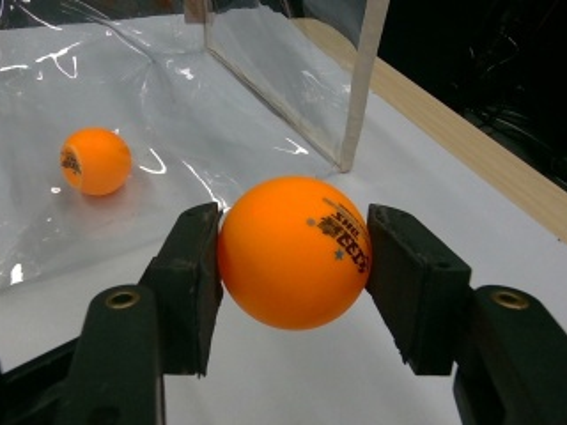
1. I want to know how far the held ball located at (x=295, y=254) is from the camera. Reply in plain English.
0.083 m or so.
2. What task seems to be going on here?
Picking up table tennis balls.
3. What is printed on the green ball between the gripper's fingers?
That ball is orange, not green; it has dark lettering.
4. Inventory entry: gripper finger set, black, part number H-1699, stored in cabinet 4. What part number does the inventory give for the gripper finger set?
The part number for the gripper finger set is H-1699.
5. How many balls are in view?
There are two balls in view.
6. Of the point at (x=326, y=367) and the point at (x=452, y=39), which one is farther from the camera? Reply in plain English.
The point at (x=452, y=39), by depth.
